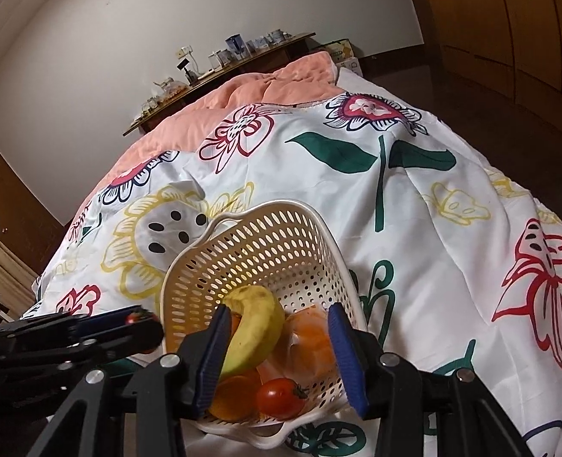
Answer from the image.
The depth at the surface at x=226, y=326 is 0.4 feet.
The z-distance from the camera to the surface at x=91, y=105 is 7.3 feet.
Out of the surface at x=181, y=455 and the surface at x=219, y=190, closest to the camera is the surface at x=181, y=455.
